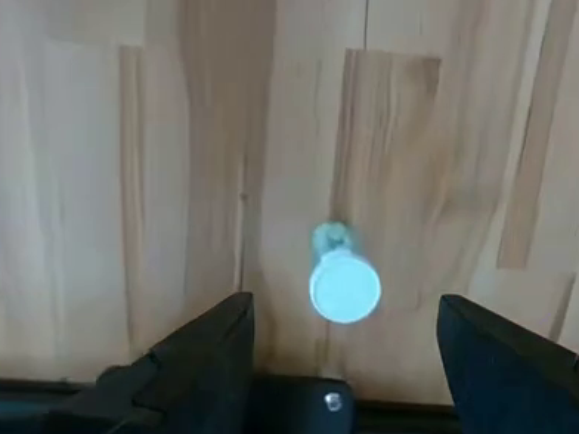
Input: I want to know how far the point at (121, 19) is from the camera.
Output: Approx. 21.2 cm
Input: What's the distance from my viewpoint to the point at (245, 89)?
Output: Approx. 22.0 cm
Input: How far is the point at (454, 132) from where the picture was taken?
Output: Approx. 22.5 cm
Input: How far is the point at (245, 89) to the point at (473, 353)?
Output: Approx. 16.6 cm
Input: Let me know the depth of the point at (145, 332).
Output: Approx. 25.3 cm
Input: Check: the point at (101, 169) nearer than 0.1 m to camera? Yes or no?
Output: No
